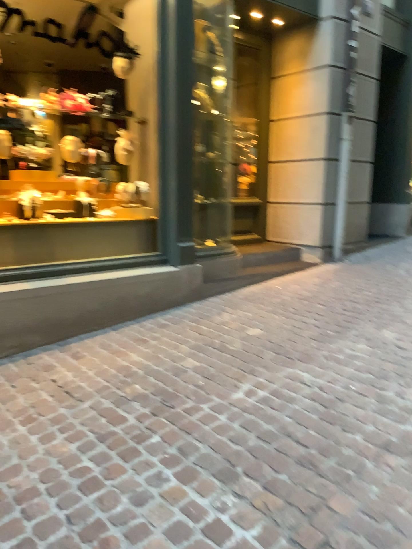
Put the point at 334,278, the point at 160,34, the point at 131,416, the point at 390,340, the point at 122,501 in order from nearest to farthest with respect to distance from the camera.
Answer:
the point at 122,501
the point at 131,416
the point at 390,340
the point at 160,34
the point at 334,278

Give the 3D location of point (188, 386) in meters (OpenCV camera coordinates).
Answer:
(-0.09, 0.66, 2.56)

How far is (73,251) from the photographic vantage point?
3.61 meters

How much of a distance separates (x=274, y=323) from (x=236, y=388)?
3.35ft

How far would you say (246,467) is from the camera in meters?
1.87

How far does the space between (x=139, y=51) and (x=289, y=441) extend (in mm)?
3496

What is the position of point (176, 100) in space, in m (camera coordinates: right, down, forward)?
(-0.24, -1.36, 3.72)

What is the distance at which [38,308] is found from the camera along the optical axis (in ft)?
10.5

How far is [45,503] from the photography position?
171 cm

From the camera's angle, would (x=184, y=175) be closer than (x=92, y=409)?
No

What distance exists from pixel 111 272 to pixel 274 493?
2.27m

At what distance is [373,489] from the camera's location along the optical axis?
170 cm

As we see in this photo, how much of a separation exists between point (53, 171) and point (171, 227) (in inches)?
42.7

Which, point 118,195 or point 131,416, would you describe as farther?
point 118,195

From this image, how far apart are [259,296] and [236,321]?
656 mm

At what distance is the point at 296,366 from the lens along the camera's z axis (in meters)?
2.73

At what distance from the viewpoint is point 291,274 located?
185 inches

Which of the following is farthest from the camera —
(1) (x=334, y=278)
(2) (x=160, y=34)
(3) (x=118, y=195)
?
(1) (x=334, y=278)

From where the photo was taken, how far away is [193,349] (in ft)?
10.00

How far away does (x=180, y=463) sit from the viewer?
191 centimetres

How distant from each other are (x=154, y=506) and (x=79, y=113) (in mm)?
3086

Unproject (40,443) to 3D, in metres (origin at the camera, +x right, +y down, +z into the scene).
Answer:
(-0.74, 0.80, 2.07)

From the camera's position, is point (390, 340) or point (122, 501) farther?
point (390, 340)
